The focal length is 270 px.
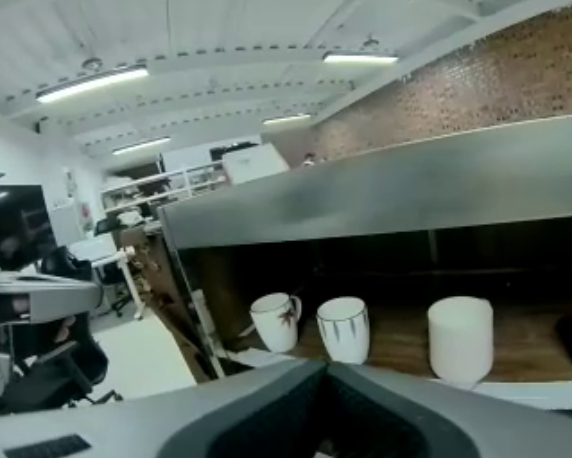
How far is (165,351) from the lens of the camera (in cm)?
207.1

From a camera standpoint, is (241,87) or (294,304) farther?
(241,87)

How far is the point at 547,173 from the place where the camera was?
14.4 cm

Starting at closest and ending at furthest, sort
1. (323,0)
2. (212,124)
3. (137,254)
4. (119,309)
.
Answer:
(137,254)
(323,0)
(119,309)
(212,124)

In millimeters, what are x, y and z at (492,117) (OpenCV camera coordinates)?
(2613, -1480, 2719)

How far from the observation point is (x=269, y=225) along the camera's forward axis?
324 millimetres

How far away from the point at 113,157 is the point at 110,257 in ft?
9.37

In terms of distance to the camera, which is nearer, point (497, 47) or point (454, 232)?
point (454, 232)

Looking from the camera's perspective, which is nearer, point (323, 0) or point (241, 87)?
point (323, 0)

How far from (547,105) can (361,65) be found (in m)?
3.01

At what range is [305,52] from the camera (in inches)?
135.47

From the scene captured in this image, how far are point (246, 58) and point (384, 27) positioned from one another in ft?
6.12

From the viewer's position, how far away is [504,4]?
210.1 centimetres

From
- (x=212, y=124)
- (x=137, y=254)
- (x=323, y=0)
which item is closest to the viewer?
(x=137, y=254)

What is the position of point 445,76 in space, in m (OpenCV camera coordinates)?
(2.221, -2.243, 3.154)

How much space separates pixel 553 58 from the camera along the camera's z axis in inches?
71.26

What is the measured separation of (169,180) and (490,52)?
18.144 feet

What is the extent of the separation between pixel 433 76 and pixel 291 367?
14.853ft

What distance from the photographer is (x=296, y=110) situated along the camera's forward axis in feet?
17.95

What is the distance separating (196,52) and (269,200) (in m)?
3.60

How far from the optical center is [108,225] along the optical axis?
11.455 ft

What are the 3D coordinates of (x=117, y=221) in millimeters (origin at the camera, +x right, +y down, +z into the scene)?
(-2394, -101, 3647)

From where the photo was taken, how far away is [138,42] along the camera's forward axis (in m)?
2.44
